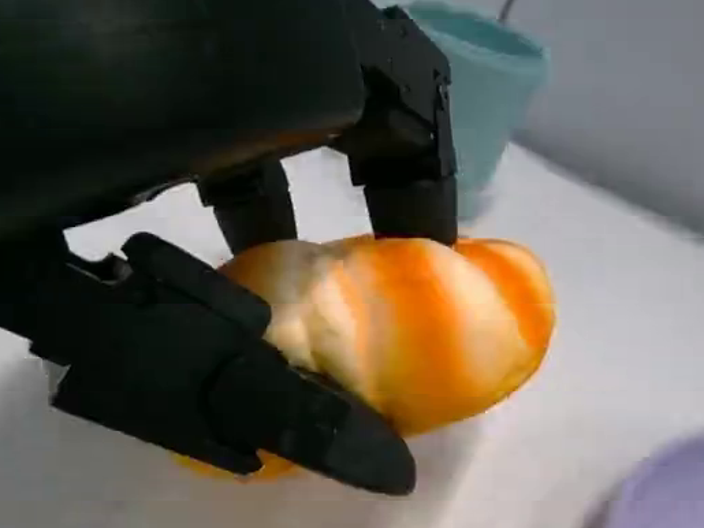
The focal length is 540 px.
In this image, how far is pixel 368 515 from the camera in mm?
156

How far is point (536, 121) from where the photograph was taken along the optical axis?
36.8cm

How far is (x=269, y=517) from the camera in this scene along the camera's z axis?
0.497 ft

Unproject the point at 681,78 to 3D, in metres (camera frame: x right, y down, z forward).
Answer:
(0.197, -0.111, 0.311)

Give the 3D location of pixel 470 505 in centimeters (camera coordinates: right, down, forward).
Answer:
(3.6, 7.3, 16.1)

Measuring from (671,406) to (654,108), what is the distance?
0.209 metres

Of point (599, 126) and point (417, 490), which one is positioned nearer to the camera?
point (417, 490)

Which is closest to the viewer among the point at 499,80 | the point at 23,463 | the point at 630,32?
the point at 23,463

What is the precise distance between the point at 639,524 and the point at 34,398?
183 mm

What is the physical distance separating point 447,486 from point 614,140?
0.909ft

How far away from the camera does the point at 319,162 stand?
0.293 metres

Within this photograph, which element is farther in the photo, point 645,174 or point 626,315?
point 645,174

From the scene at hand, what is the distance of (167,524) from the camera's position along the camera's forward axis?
0.147 meters

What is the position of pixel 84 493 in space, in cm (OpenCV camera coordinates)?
(-7.3, 6.3, 15.0)

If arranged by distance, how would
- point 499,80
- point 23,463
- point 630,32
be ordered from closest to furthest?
1. point 23,463
2. point 499,80
3. point 630,32

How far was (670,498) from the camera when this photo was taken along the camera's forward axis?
15.6 cm

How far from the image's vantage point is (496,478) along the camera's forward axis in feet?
0.555

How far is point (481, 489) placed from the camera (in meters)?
0.166

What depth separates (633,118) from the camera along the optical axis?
33.6 cm

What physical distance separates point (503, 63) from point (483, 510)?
0.162 metres

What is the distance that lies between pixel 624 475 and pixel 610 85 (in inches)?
9.99

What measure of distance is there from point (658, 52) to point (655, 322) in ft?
0.579

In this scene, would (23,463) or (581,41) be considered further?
(581,41)
